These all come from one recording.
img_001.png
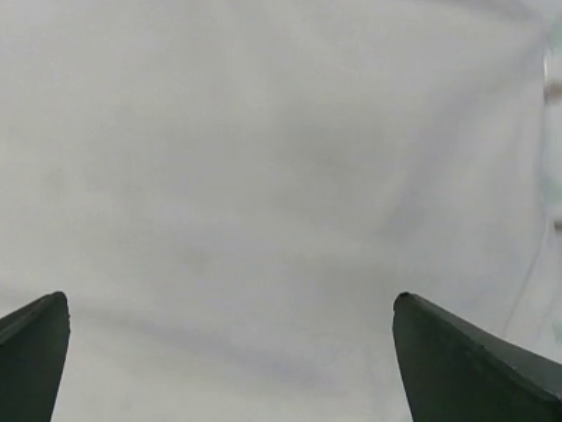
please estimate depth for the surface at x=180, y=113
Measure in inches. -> About 10.3 inches
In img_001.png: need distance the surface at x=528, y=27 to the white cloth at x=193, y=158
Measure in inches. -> About 6.0 inches
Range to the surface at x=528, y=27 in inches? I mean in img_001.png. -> About 9.6 inches
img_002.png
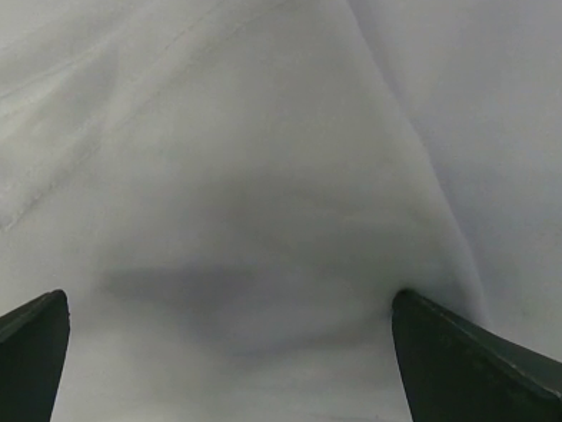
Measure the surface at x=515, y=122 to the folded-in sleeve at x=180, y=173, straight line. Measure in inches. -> About 3.2 inches
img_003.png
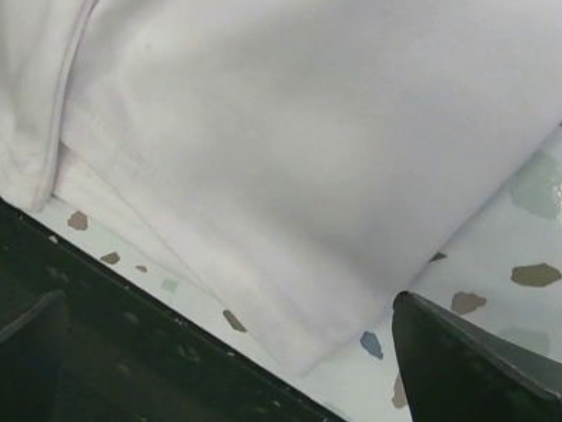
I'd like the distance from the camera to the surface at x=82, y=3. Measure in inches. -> About 7.6 inches
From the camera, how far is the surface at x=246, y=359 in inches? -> About 9.0 inches
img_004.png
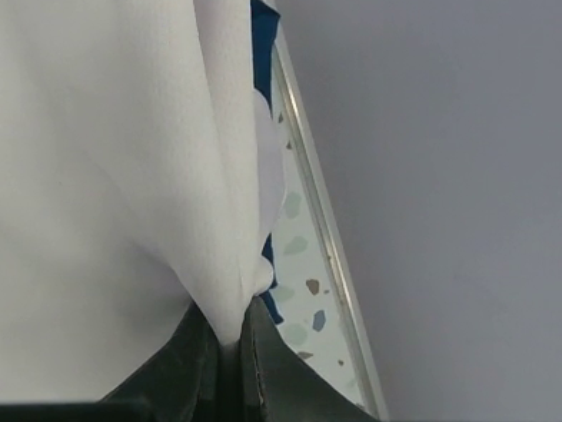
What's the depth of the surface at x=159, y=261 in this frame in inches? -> About 5.7 inches
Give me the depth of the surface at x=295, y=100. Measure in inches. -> About 17.1 inches
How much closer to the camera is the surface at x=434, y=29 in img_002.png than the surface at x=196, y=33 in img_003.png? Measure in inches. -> 2.2 inches
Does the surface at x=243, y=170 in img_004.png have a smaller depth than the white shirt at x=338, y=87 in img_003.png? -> Yes
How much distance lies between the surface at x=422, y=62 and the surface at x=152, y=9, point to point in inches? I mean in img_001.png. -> About 4.8 inches
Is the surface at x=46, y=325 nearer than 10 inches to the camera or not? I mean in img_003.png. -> Yes
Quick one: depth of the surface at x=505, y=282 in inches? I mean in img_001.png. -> About 10.3 inches
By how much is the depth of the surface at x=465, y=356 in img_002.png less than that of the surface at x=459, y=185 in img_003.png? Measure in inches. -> 2.8 inches
